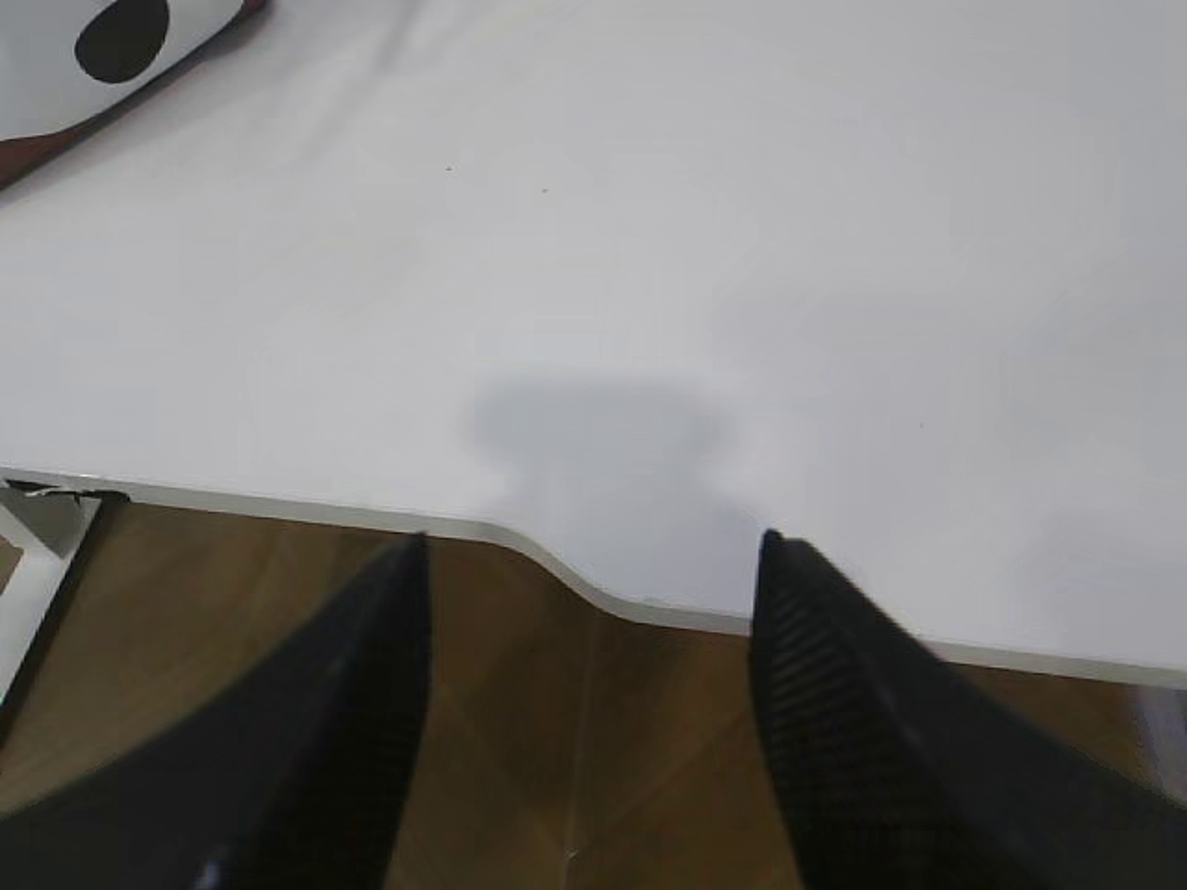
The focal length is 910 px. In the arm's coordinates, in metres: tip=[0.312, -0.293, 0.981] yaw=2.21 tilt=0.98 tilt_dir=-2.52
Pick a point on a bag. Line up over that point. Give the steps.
Bag: pixel (76, 56)
Where the gripper would land: (566, 822)
Gap right in the picture ≈ -0.221 m
Gap up in the picture ≈ 0.319 m
Picture right, in the arm's axes = (cos(yaw), sin(yaw)) = (cos(2.21), sin(2.21)) = (-0.597, 0.803)
Picture up, in the arm's axes = (-sin(yaw), cos(yaw)) = (-0.803, -0.597)
Move = gap right · picture right + gap up · picture up = -0.221 · (-0.597, 0.803) + 0.319 · (-0.803, -0.597) = (-0.124, -0.368) m
New position = tip + move = (0.312, -0.293) + (-0.124, -0.368) = (0.188, -0.661) m
Distance to move = √((-0.124)² + (-0.368)²) = 0.388 m
Lined up to begin with (within 0.02 m)? 0.388 ≥ 0.02, so no
